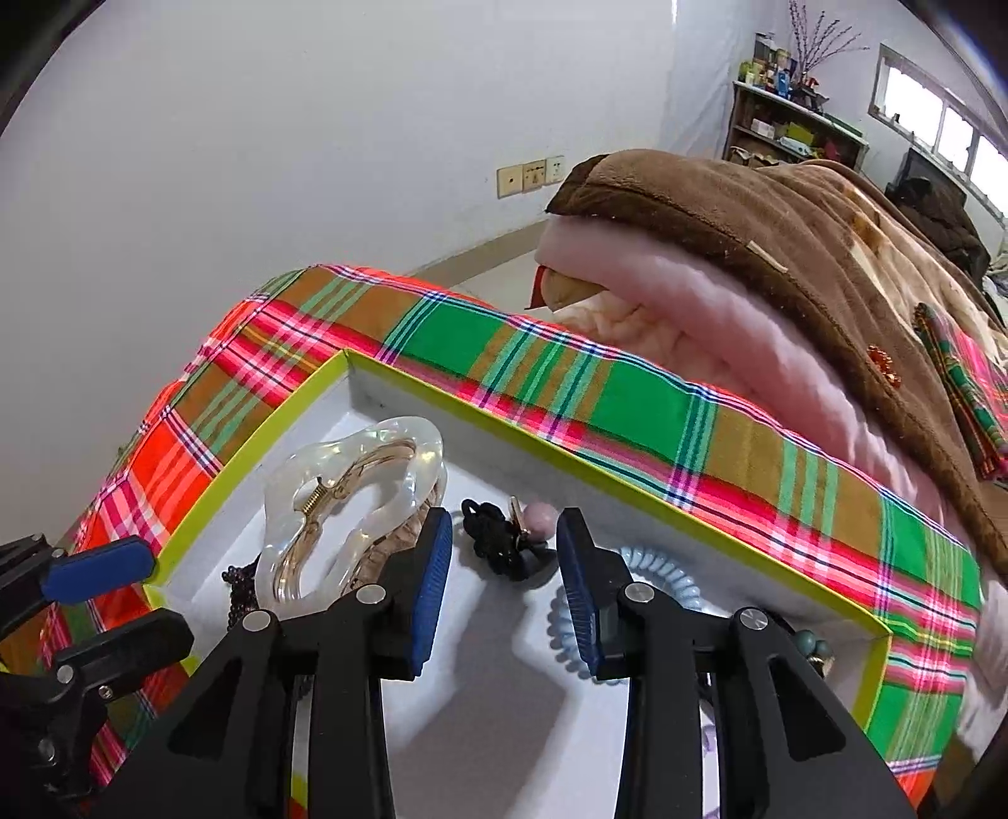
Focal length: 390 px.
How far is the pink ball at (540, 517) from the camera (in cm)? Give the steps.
Actual size ≈ 1.4 cm
Edges: (540, 501), (540, 540)
Apparent size = 540 - 501 = 39 px
Depth = focal length × actual size / apparent size = 390 × 1.4 / 39 = 14.0 cm
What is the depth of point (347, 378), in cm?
17.6
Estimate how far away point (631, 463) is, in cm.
16.2
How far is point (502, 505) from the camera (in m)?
0.15
